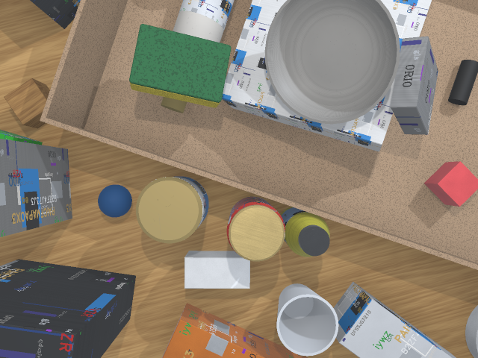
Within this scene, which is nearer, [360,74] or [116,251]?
[360,74]

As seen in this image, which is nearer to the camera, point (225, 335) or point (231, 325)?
point (225, 335)

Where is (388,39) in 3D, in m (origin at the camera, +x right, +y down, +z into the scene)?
(0.149, -0.139, 0.442)

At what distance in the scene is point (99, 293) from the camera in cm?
49.6

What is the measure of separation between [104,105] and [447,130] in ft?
1.510

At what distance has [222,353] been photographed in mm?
527

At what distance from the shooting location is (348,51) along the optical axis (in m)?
0.477

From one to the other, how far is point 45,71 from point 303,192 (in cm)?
38.1

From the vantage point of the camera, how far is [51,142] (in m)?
0.595

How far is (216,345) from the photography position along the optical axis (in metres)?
0.527

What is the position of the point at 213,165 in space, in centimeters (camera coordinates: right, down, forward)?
(-3.3, -1.8, 59.2)

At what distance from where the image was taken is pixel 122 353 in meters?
0.597

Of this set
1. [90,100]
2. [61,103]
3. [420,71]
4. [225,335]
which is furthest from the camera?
[90,100]

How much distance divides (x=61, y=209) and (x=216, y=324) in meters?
0.245

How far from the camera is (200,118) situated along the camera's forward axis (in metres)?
0.591

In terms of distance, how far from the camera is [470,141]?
592mm

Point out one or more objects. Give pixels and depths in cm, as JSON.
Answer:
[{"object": "jar", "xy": [255, 229], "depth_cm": 44.9}, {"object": "box", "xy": [216, 270], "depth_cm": 54.6}]

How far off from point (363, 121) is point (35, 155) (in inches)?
14.53
